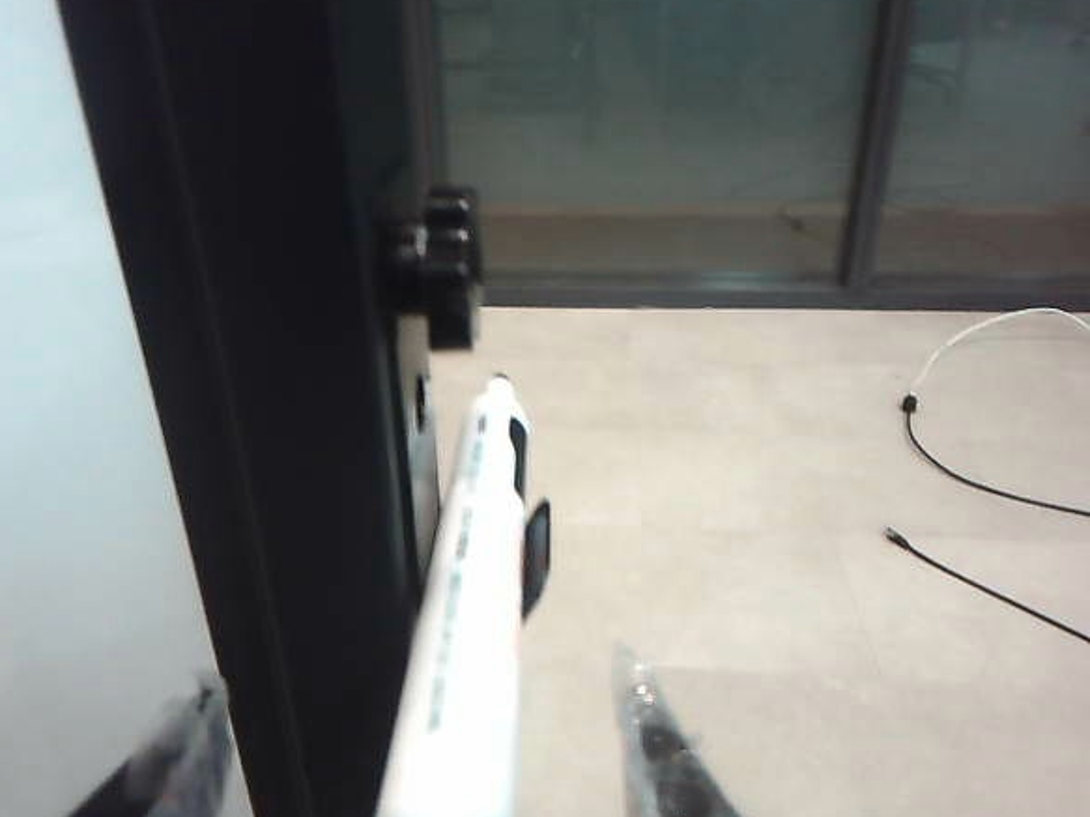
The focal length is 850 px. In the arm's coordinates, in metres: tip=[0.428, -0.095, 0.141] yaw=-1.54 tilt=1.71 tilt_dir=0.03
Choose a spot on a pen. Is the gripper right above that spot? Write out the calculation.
Pen: pixel (466, 617)
Going straight down, the gripper lands at: (425, 732)
Error right in the image: about 0.003 m
Error up in the image: about 0.019 m
Image right, in the arm's axes = (cos(yaw), sin(yaw)) = (cos(-1.54), sin(-1.54)) = (0.031, -1.000)
Image up, in the arm's axes = (-sin(yaw), cos(yaw)) = (1.000, 0.031)
Move = error right * image right + error up * image up = 0.003 * (0.031, -1.000) + 0.019 * (1.000, 0.031) = (0.019, -0.002) m
Goal = tip + move = (0.428, -0.095) + (0.019, -0.002) = (0.447, -0.097) m
Distance to move = sqrt(0.019^2 + (-0.002)^2) = 0.019 m
Lined up (within 0.02 m)? 0.019 < 0.02, so yes
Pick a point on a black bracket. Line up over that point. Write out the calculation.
Black bracket: pixel (438, 264)
Going straight down, the gripper lands at: (425, 732)
Error right in the image: about 0.001 m
Error up in the image: about 0.028 m
Image right, in the arm's axes = (cos(yaw), sin(yaw)) = (cos(-1.54), sin(-1.54)) = (0.031, -1.000)
Image up, in the arm's axes = (-sin(yaw), cos(yaw)) = (1.000, 0.031)
Move = error right * image right + error up * image up = 0.001 * (0.031, -1.000) + 0.028 * (1.000, 0.031) = (0.028, 0.000) m
Goal = tip + move = (0.428, -0.095) + (0.028, 0.000) = (0.456, -0.095) m
Distance to move = sqrt(0.028^2 + 0.000^2) = 0.028 m
Lined up before the move (within 0.02 m)? 0.028 >= 0.02, so no
